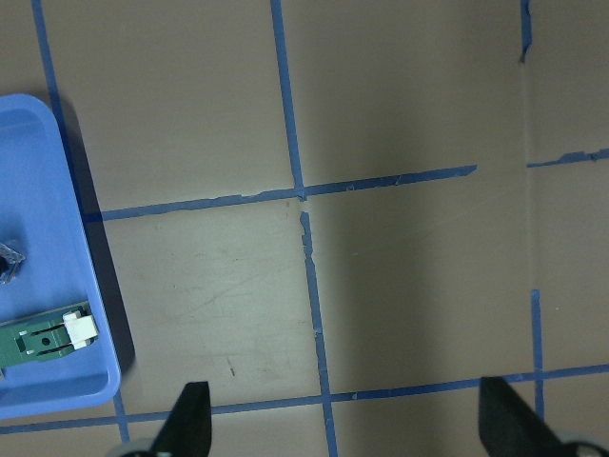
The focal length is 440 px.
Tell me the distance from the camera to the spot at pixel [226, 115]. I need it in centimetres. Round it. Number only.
46

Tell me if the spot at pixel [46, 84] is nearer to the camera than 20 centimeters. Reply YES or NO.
NO

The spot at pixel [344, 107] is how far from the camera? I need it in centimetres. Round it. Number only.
45

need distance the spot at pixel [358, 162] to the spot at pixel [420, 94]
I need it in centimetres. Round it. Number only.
9

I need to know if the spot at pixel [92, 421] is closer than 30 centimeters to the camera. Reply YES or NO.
NO

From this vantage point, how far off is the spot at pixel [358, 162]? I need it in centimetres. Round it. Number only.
46

